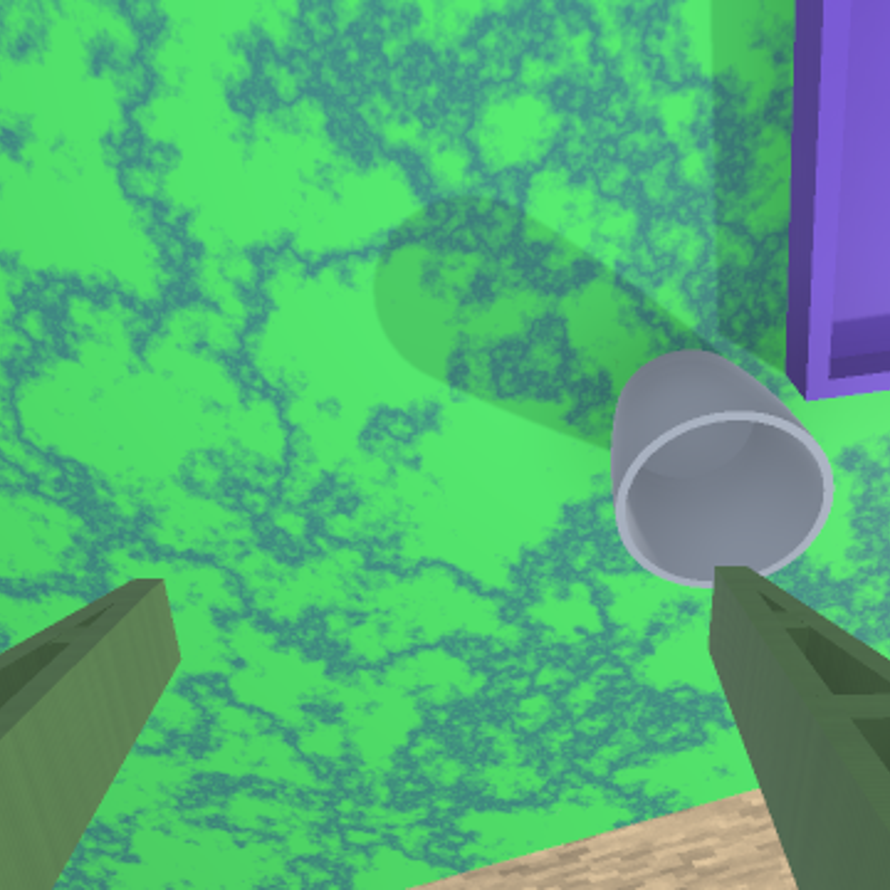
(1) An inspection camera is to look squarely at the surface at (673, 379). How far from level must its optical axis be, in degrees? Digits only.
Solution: 7
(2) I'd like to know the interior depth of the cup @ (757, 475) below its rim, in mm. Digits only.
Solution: 56
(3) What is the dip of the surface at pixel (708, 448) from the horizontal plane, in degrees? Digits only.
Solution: 0
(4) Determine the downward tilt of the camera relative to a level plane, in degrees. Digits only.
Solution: 59
